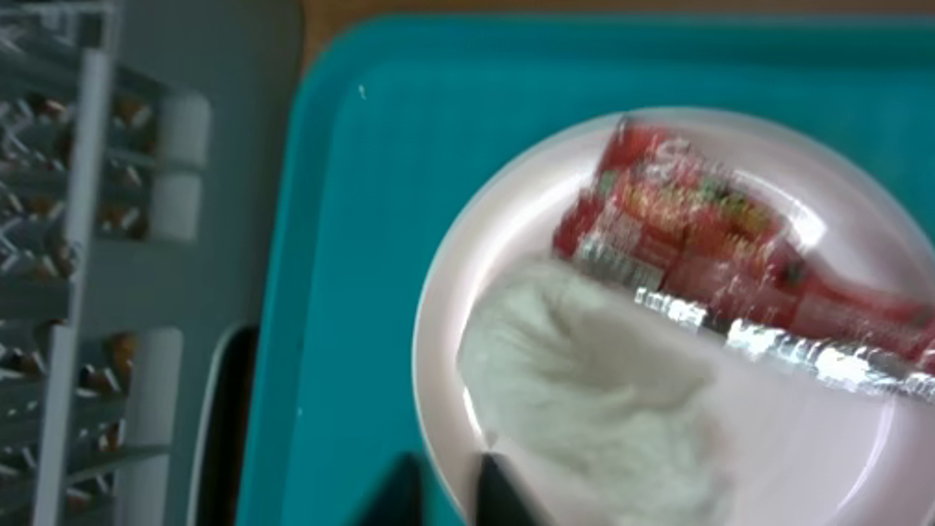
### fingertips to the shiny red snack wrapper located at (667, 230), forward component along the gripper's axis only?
13.2 cm.

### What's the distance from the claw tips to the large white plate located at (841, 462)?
18.2 cm.

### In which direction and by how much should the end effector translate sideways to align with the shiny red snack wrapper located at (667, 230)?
7.9 cm to the right.

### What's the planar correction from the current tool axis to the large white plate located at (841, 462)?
13.8 cm to the right and 7.8 cm down.

